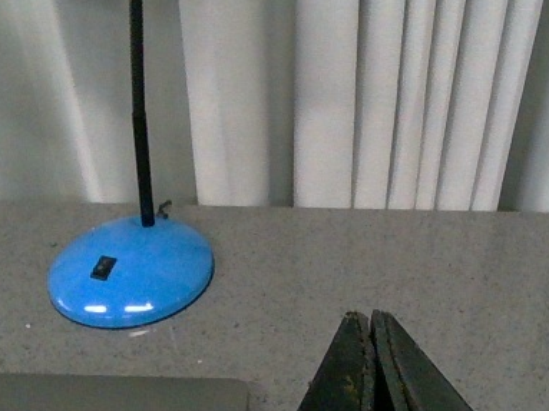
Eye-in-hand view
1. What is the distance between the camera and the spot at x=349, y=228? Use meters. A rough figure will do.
0.56 m.
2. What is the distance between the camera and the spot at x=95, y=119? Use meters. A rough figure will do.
0.56 m.
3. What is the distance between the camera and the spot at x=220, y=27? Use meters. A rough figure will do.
0.49 m.
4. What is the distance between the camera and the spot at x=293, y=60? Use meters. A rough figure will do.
0.54 m.
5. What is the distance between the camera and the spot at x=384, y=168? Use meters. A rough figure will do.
0.56 m.
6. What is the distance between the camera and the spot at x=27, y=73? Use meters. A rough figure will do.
0.59 m.
